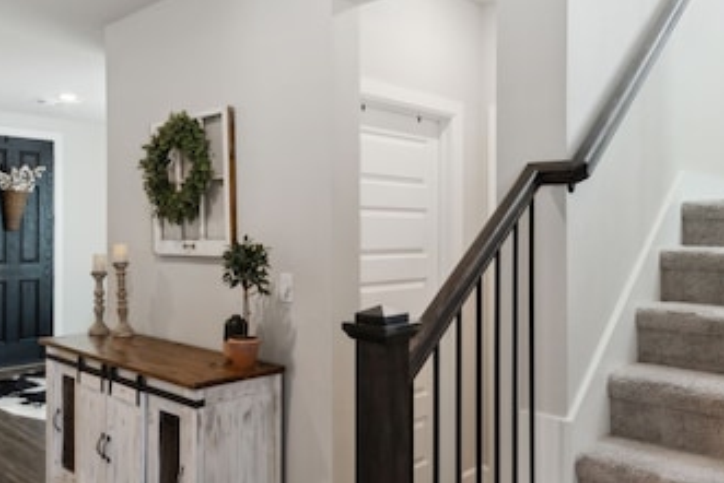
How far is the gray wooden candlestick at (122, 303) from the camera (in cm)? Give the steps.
Edges: (121, 260), (123, 337)
Physical size ≈ 40.4 cm
Size in pixels = √((123 - 121)² + (337 - 260)²) = 77 px
Focal length ≈ 670 px
Distance from the camera = focal length · physical size / size in pixels = 670 · 40.4 / 77 = 351.5 cm
